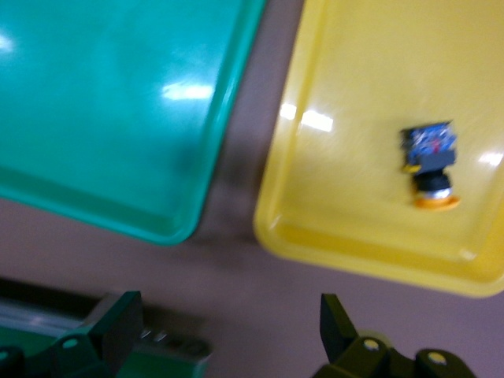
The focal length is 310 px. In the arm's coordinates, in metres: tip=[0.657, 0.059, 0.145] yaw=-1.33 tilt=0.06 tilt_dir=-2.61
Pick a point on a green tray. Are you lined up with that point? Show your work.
Green tray: at (118, 88)
Going straight down, the gripper lands at: (239, 225)
Offset right in the image ≈ -0.107 m
Offset up in the image ≈ 0.133 m
Image right, in the arm's axes = (cos(yaw), sin(yaw)) = (cos(-1.33), sin(-1.33)) = (0.238, -0.971)
Image up, in the arm's axes = (-sin(yaw), cos(yaw)) = (0.971, 0.238)
Move = offset right · image right + offset up · image up = -0.107 · (0.238, -0.971) + 0.133 · (0.971, 0.238) = (0.104, 0.136) m
New position = tip + move = (0.657, 0.059) + (0.104, 0.136) = (0.761, 0.195) m
Length of the move = √(0.104² + 0.136²) = 0.171 m
Lined up (within 0.02 m)? 0.171 ≥ 0.02, so no
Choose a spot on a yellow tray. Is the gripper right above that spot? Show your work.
Yellow tray: at (382, 67)
Going straight down, the gripper lands at: (239, 225)
Offset right in the image ≈ 0.134 m
Offset up in the image ≈ 0.149 m
Image right, in the arm's axes = (cos(yaw), sin(yaw)) = (cos(-1.33), sin(-1.33)) = (0.238, -0.971)
Image up, in the arm's axes = (-sin(yaw), cos(yaw)) = (0.971, 0.238)
Move = offset right · image right + offset up · image up = 0.134 · (0.238, -0.971) + 0.149 · (0.971, 0.238) = (0.177, -0.095) m
New position = tip + move = (0.657, 0.059) + (0.177, -0.095) = (0.834, -0.036) m
Length of the move = √(0.177² + (-0.095)²) = 0.201 m
Lined up (within 0.02 m)? 0.201 ≥ 0.02, so no
